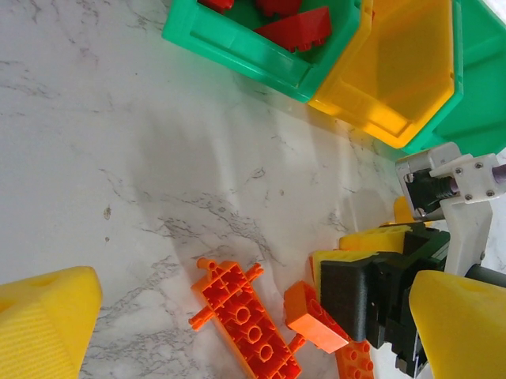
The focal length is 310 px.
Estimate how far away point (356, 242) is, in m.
0.264
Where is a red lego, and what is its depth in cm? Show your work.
Pixel: (303, 31)
Edges: (291, 16), (301, 51)
Apparent size = √((301 - 291)² + (51 - 16)²) = 36 px
Actual size ≈ 2.4 cm
Depth = focal length · actual size / apparent size = 310 · 2.4 / 36 = 20.7 cm
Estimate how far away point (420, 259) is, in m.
0.185
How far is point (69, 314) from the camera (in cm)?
8.1
